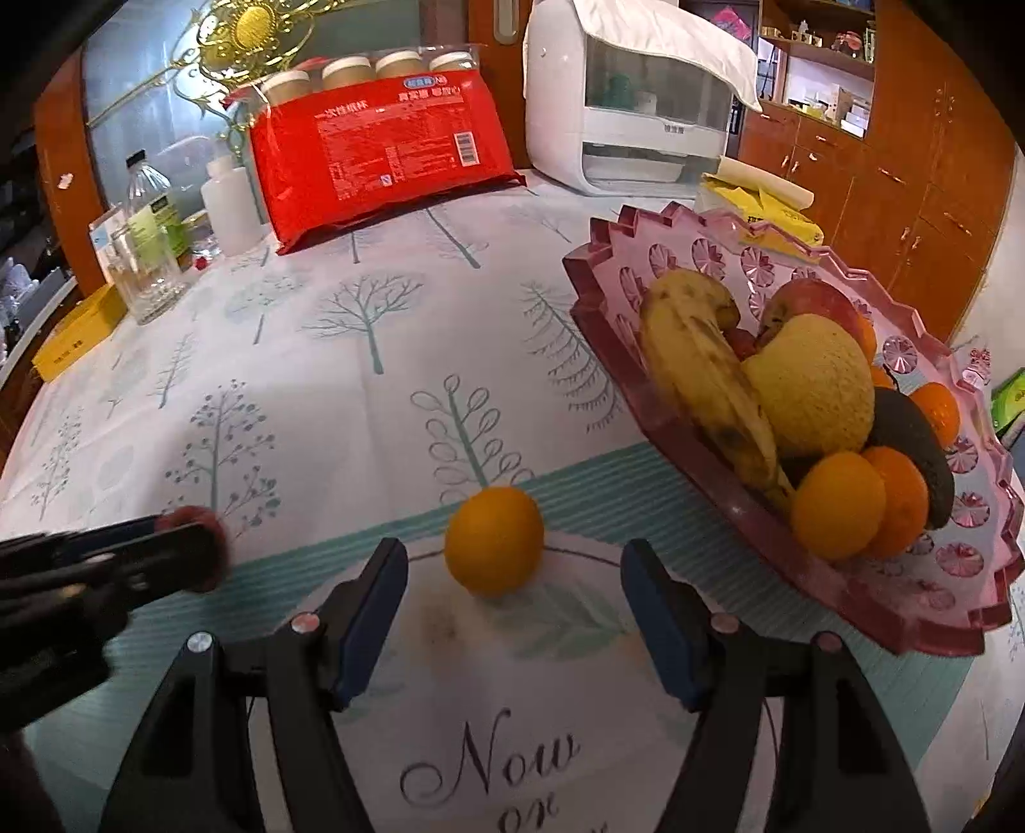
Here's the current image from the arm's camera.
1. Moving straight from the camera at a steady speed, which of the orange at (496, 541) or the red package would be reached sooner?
The orange.
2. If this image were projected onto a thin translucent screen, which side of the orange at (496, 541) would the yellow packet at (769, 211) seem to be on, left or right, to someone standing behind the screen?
Left.
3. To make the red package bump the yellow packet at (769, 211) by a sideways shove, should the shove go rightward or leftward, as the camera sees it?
Rightward.
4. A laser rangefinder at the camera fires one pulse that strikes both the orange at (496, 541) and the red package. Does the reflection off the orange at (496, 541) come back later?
No.
